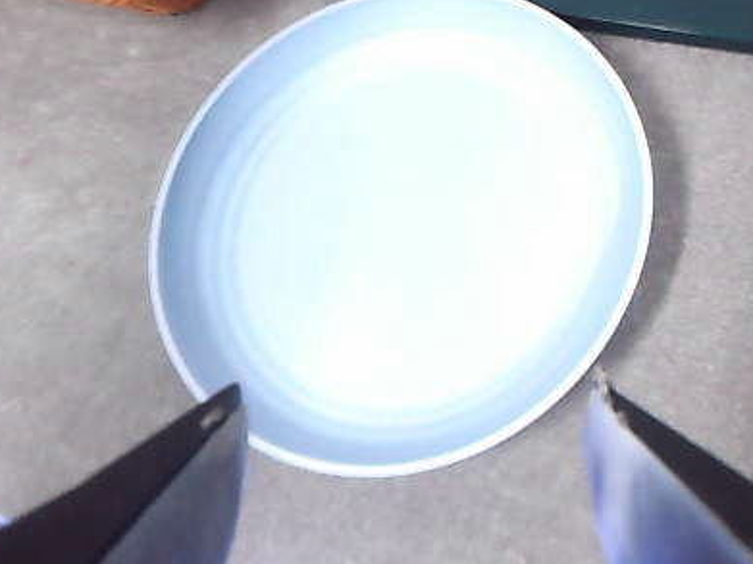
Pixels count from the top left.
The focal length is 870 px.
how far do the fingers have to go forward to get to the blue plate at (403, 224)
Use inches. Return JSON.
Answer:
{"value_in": 8.9}
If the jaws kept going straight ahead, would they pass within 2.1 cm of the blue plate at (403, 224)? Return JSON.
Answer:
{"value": false}
